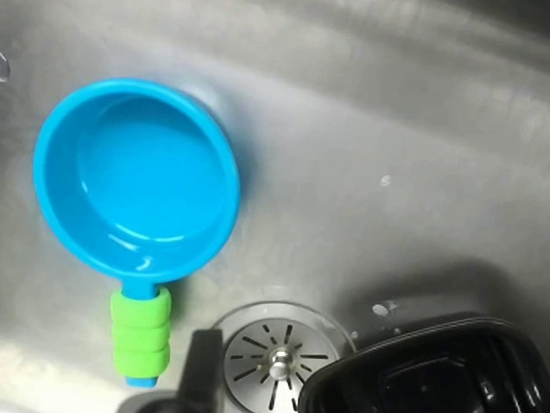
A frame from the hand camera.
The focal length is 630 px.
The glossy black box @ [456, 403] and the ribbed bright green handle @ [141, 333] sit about 21.4 centimeters from each other.
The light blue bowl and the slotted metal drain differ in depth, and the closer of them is the light blue bowl.
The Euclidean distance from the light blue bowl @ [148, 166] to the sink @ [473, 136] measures 19.4 centimeters.
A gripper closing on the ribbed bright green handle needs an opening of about 3.6 centimeters.
